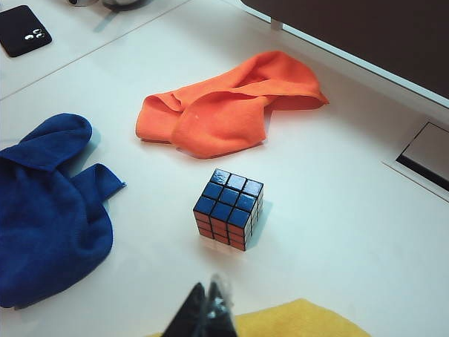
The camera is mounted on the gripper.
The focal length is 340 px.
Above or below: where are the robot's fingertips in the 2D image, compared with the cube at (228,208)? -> Below.
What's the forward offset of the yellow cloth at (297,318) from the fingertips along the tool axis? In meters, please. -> 0.12 m.
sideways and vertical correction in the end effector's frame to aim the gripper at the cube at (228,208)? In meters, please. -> Left 0.01 m, then down 0.14 m.
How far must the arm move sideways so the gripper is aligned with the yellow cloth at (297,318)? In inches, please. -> Right 2 in.
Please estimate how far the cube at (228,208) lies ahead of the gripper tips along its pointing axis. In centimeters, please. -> 20 cm.
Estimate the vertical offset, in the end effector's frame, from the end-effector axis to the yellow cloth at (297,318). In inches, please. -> Down 8 in.
